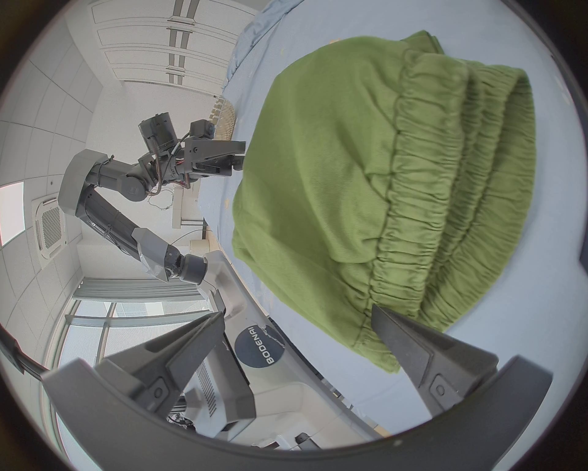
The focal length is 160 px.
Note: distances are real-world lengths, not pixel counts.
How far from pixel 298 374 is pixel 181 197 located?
3526 mm

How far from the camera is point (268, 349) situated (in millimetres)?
207

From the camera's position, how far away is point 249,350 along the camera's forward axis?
201mm

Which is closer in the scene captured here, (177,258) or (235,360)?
(235,360)

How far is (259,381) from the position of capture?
0.159 meters

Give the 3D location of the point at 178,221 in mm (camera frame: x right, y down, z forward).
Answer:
(-2373, -302, 2840)

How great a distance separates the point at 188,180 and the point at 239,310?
254 mm

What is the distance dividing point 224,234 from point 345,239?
1.335 feet

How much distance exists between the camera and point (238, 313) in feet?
0.908

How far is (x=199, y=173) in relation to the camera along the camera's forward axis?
20.7 cm

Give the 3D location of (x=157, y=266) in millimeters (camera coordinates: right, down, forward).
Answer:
(-357, 79, 334)

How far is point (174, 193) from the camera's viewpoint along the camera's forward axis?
8.587ft

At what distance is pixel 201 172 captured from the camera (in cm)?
20.6

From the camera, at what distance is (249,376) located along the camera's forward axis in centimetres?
16.4

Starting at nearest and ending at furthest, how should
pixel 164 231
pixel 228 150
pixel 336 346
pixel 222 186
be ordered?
pixel 336 346
pixel 228 150
pixel 222 186
pixel 164 231

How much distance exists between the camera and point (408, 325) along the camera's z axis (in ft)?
0.204

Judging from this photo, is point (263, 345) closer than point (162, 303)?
Yes

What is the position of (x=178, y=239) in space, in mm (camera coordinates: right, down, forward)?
(-2567, 63, 3091)

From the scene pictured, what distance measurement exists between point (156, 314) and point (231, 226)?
121.39 inches

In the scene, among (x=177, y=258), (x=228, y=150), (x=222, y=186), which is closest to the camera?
(x=228, y=150)

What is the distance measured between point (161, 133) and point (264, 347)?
374 mm

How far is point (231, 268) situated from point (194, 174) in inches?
10.71

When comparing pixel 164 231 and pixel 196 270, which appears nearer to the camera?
pixel 196 270
